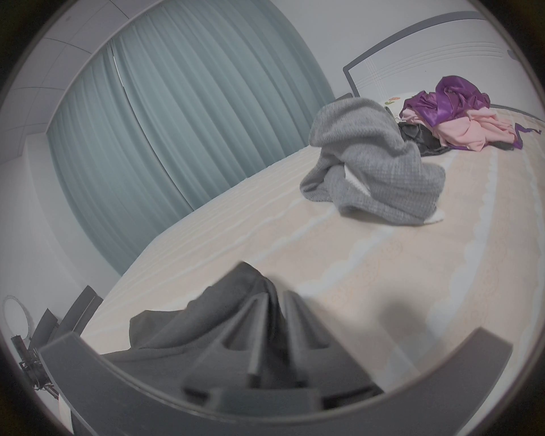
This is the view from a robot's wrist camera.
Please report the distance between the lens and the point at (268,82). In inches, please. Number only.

38.1

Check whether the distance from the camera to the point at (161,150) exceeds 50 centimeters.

yes

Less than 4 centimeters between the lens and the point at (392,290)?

no

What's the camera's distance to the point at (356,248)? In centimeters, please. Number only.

11.7

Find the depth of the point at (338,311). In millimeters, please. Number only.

82

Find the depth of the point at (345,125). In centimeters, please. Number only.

14.5

